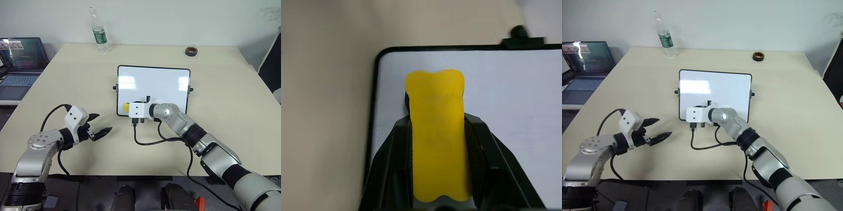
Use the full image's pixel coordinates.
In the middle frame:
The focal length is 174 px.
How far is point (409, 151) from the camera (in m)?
0.068
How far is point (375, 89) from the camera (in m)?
0.115
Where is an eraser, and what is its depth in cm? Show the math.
Location: (436, 132)
Opposite edges: (434, 72), (441, 195)
Size in pixels = sqrt((441 - 434)**2 + (195 - 72)**2) = 123 px
Physical size ~ 6.1 cm
Distance from the camera = focal length * physical size / size in pixels = 174 * 6.1 / 123 = 8.6 cm
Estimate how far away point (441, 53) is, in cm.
12.2
